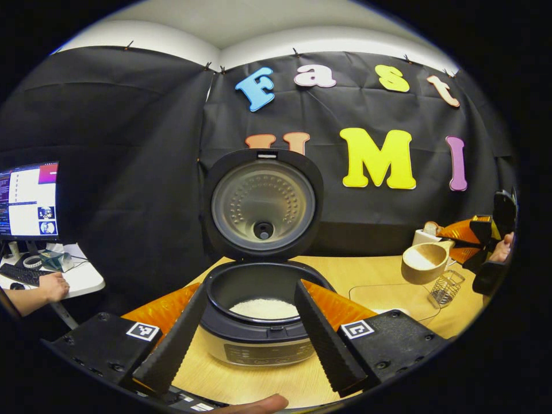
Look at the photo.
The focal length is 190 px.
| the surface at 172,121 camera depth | 29 in |
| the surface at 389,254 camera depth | 27 in |
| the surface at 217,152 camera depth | 34 in |
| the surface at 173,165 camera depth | 31 in |
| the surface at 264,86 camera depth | 31 in |
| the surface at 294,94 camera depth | 29 in |
